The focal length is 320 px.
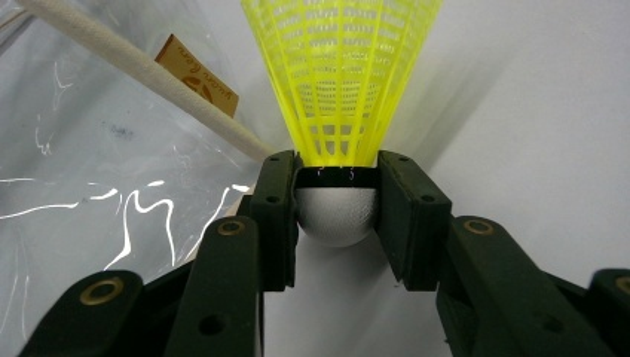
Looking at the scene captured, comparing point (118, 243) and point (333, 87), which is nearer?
point (333, 87)

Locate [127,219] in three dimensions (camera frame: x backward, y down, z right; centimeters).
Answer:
(-13.9, 1.8, -8.1)

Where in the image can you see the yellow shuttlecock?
(341, 95)

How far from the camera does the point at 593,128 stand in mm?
105

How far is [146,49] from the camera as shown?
0.582 ft

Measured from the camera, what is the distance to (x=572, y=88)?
111 mm

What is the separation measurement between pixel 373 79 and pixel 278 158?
0.037m

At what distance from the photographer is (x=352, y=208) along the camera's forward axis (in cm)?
8.4

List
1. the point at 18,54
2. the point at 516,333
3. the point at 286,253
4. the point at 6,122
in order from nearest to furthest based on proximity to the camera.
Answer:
1. the point at 516,333
2. the point at 286,253
3. the point at 6,122
4. the point at 18,54

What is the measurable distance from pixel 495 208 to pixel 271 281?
0.246 feet

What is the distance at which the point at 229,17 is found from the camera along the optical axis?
0.557ft

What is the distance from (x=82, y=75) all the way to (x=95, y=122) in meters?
0.040

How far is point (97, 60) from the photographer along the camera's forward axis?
185 millimetres

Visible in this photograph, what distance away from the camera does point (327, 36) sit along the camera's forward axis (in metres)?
0.076

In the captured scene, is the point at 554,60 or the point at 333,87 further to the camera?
the point at 554,60

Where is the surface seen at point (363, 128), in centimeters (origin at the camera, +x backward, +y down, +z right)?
(-8.6, -1.3, 1.3)

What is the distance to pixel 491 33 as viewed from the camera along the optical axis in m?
0.127

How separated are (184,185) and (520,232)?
0.126 m
